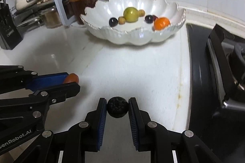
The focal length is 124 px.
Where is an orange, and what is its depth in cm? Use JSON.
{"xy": [162, 23], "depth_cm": 27.9}
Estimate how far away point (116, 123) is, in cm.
16.5
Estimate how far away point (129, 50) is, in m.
0.278
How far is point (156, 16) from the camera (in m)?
0.347
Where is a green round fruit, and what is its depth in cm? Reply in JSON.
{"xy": [131, 15], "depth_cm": 33.6}
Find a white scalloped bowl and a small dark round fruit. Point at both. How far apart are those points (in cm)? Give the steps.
White scalloped bowl: at (135, 38), depth ≈ 23.0 cm
Small dark round fruit: at (117, 107), depth ≈ 11.5 cm
Offset across the image ≈ 10.1 cm
Depth offset = 23.0 − 11.5 = 11.5 cm
Total distance = √(offset across the image² + depth offset²) = √(10.1² + 11.5²) = 15.3 cm
